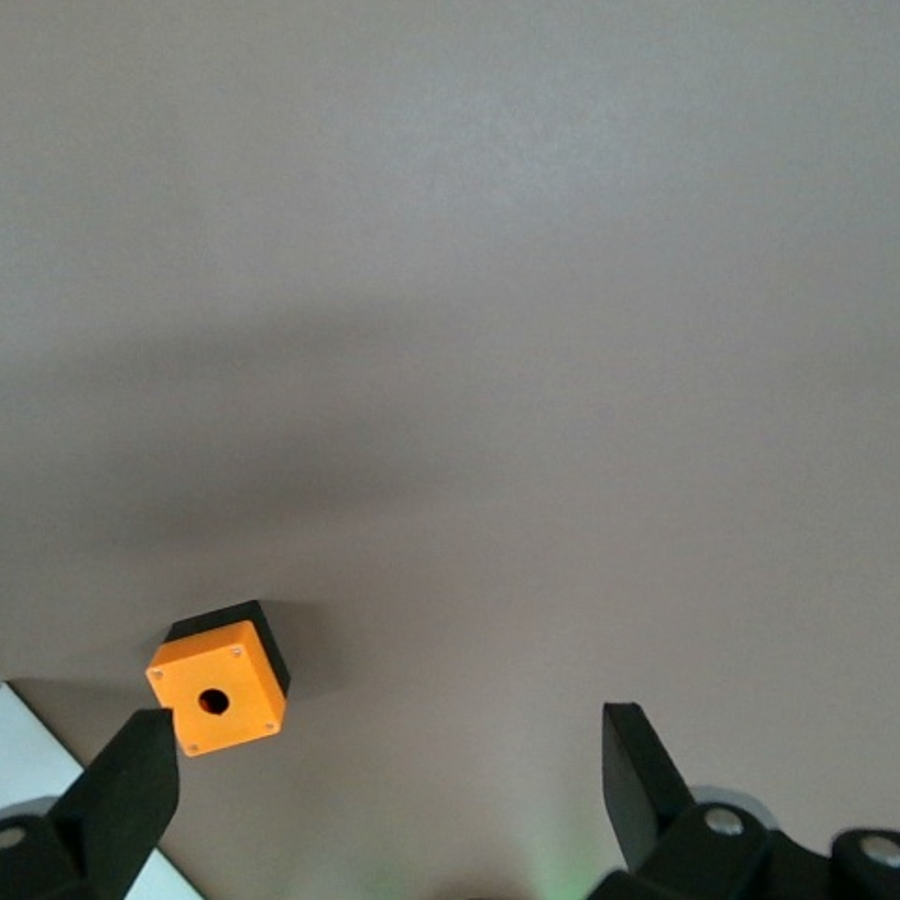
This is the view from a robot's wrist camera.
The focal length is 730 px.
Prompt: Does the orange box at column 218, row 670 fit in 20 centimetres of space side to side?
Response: Yep.

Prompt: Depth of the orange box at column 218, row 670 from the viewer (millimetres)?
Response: The depth is 497 millimetres.

